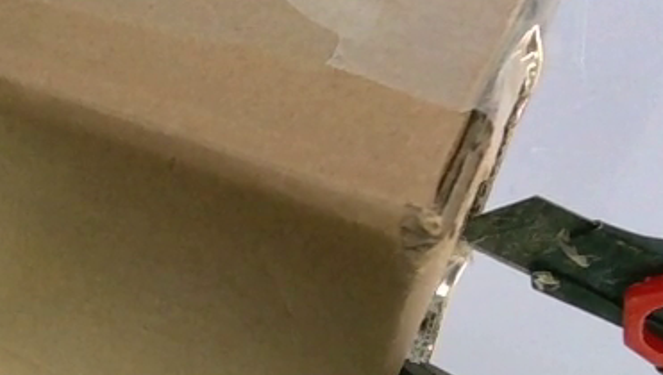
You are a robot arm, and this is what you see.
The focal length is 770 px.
front-most of the surface at x=67, y=252, the surface at x=538, y=318: the surface at x=67, y=252
straight-line distance the surface at x=467, y=304 to the surface at x=433, y=233: 66.3 centimeters
direct distance the surface at x=56, y=77–the surface at x=67, y=252: 2.7 centimeters
the surface at x=467, y=304 vs the surface at x=227, y=113 farther: the surface at x=467, y=304
